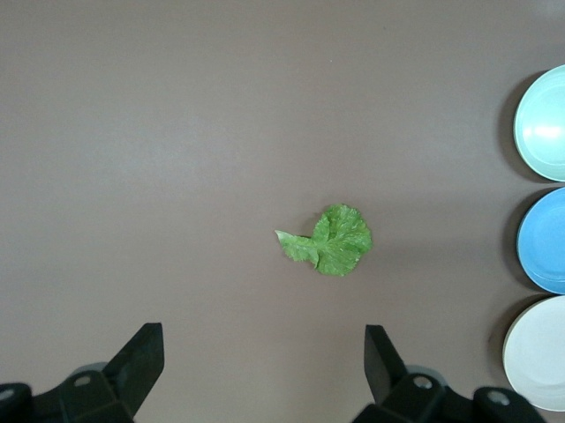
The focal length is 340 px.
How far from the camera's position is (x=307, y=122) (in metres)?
0.601

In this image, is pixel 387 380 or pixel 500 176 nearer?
pixel 387 380

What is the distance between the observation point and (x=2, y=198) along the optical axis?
0.613m

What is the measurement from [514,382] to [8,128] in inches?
40.65

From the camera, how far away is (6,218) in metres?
0.617

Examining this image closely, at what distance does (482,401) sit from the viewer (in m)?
0.097

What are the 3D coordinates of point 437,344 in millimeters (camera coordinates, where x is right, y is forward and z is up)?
(291, 650, -247)

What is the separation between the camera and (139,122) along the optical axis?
599 mm

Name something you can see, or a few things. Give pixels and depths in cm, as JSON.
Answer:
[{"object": "plates", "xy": [546, 241], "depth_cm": 61.8}]

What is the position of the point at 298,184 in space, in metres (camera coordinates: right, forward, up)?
(0.024, 0.614, 0.055)

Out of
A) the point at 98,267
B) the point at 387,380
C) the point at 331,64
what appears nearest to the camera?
the point at 387,380

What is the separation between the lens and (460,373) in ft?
2.155

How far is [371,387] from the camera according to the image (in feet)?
0.456

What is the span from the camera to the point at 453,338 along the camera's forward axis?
64.9 cm

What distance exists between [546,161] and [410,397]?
26.15 inches

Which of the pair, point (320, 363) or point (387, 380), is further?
point (320, 363)

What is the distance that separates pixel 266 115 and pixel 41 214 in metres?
0.445

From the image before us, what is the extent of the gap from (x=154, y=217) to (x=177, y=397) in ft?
1.169
